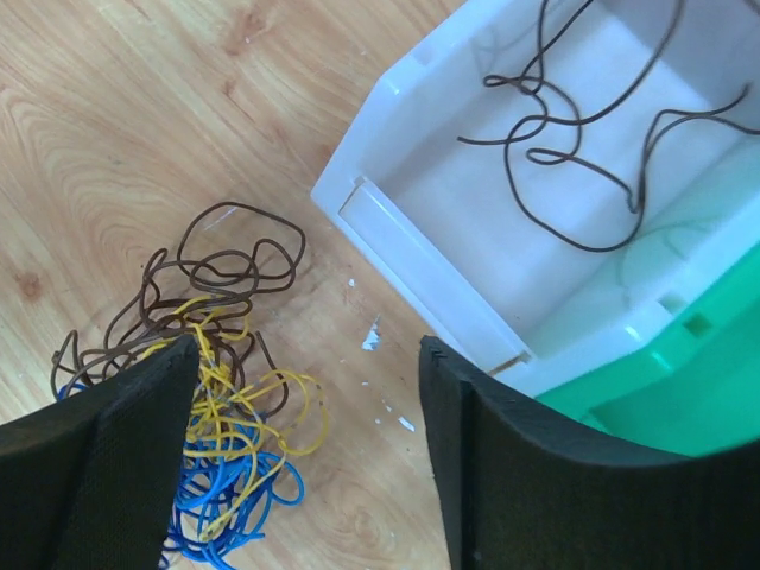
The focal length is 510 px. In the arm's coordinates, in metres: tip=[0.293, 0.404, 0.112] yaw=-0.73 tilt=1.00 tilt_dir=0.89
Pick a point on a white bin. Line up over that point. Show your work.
White bin: at (543, 308)
Going straight down, the gripper lands at: (331, 349)
Error right in the image ≈ 0.098 m
Error up in the image ≈ 0.019 m
Image right, in the arm's axes = (cos(yaw), sin(yaw)) = (cos(-0.73), sin(-0.73)) = (0.745, -0.667)
Image up, in the arm's axes = (-sin(yaw), cos(yaw)) = (0.667, 0.745)
Move = error right × image right + error up × image up = 0.098 × (0.745, -0.667) + 0.019 × (0.667, 0.745) = (0.086, -0.051) m
Goal = tip + move = (0.293, 0.404) + (0.086, -0.051) = (0.379, 0.353) m
Length of the move = √(0.086² + (-0.051)²) = 0.100 m
Lined up before moving (within 0.02 m)? 0.100 ≥ 0.02, so no
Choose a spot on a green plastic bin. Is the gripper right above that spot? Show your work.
Green plastic bin: at (728, 382)
Going straight down, the gripper lands at: (331, 349)
Error right in the image ≈ 0.178 m
Error up in the image ≈ -0.014 m
Image right, in the arm's axes = (cos(yaw), sin(yaw)) = (cos(-0.73), sin(-0.73)) = (0.745, -0.667)
Image up, in the arm's axes = (-sin(yaw), cos(yaw)) = (0.667, 0.745)
Move = error right × image right + error up × image up = 0.178 × (0.745, -0.667) + (-0.014) × (0.667, 0.745) = (0.123, -0.129) m
Goal = tip + move = (0.293, 0.404) + (0.123, -0.129) = (0.416, 0.275) m
Length of the move = √(0.123² + (-0.129)²) = 0.178 m
Lined up (within 0.02 m)? 0.178 ≥ 0.02, so no
